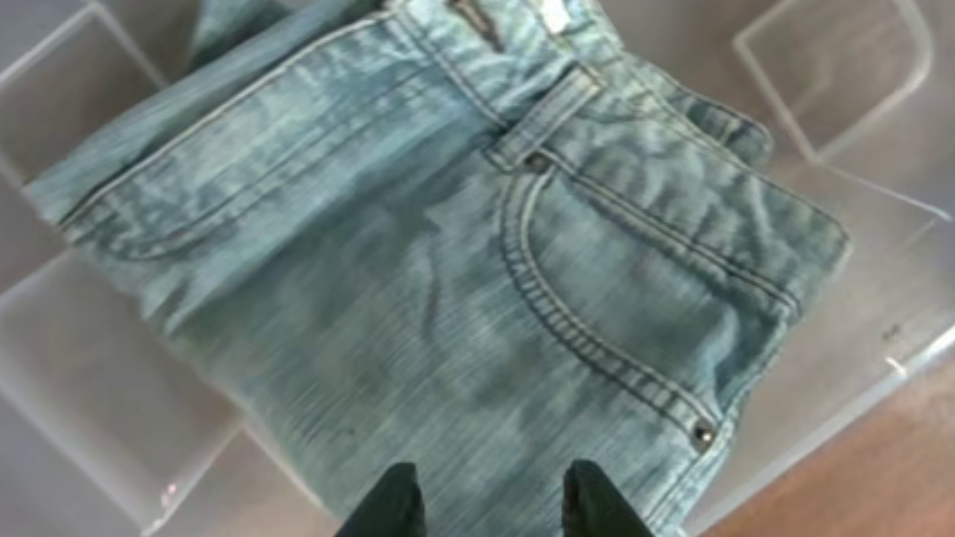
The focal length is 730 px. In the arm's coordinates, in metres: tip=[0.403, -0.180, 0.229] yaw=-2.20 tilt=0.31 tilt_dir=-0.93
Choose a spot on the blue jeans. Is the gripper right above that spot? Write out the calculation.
Blue jeans: pixel (450, 237)
Going straight down, the gripper lands at: (454, 268)
Error right in the image ≈ -0.001 m
Error up in the image ≈ 0.010 m
Image right, in the arm's axes = (cos(yaw), sin(yaw)) = (cos(-2.20), sin(-2.20)) = (-0.589, -0.808)
Image up, in the arm's axes = (-sin(yaw), cos(yaw)) = (0.808, -0.589)
Move = error right × image right + error up × image up = -0.001 × (-0.589, -0.808) + 0.010 × (0.808, -0.589) = (0.009, -0.005) m
Goal = tip + move = (0.403, -0.180) + (0.009, -0.005) = (0.412, -0.185) m
Distance to move = √(0.009² + (-0.005)²) = 0.010 m
Lined up (within 0.02 m)? 0.010 < 0.02, so yes
